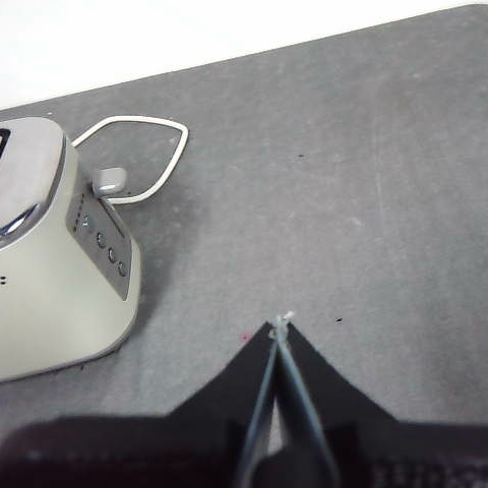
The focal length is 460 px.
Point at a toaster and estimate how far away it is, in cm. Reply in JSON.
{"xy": [46, 256], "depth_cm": 33.1}
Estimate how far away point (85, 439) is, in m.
0.054
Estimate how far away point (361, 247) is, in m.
0.472
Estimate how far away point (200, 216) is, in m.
0.538
